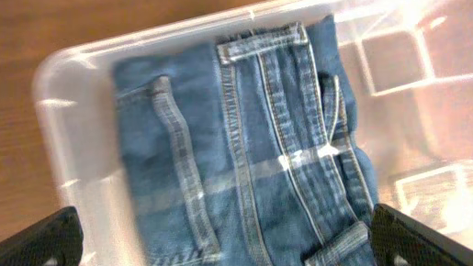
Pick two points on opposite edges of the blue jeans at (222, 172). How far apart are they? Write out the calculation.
True size: about 18.9 cm
Edge pixels: (131, 193), (354, 142)
Size in the image = sqrt((354 - 131)^2 + (193 - 142)^2) = 229 px
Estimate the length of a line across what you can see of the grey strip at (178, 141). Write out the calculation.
True size: about 14.2 cm
Edge pixels: (158, 78), (215, 260)
Size in the image = sqrt((215 - 158)^2 + (260 - 78)^2) = 191 px
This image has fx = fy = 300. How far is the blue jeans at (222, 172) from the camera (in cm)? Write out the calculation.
Distance = focal length * true size / size in the image = 300 * 18.9 / 229 = 24.8 cm
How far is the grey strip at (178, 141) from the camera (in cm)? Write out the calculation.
Distance = focal length * true size / size in the image = 300 * 14.2 / 191 = 22.3 cm
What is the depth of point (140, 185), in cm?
22.9
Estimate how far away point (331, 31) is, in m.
0.240
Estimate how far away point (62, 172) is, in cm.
20.2
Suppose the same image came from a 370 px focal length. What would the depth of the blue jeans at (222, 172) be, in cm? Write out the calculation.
Distance = focal length * true size / size in the image = 370 * 18.9 / 229 = 30.5 cm
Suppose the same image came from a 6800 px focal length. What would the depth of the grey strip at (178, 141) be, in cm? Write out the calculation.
Distance = focal length * true size / size in the image = 6800 * 14.2 / 191 = 505.5 cm
